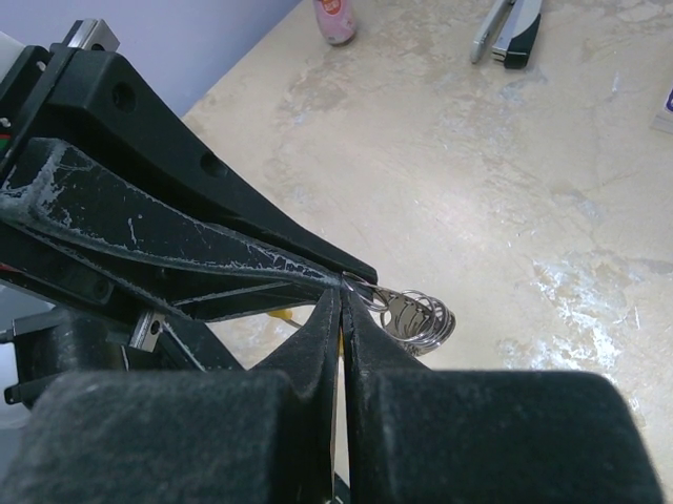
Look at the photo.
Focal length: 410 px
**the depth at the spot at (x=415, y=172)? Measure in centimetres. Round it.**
46 centimetres

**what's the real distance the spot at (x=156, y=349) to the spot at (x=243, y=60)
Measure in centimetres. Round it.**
42 centimetres

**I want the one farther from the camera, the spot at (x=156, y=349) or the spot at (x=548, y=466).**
The spot at (x=156, y=349)

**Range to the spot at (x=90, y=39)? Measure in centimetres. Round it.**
12 centimetres

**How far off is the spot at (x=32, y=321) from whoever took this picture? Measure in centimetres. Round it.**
31 centimetres

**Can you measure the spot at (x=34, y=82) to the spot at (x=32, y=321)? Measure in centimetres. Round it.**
27 centimetres

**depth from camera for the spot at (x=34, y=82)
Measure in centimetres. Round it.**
11 centimetres

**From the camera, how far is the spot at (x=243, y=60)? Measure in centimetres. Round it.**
59 centimetres

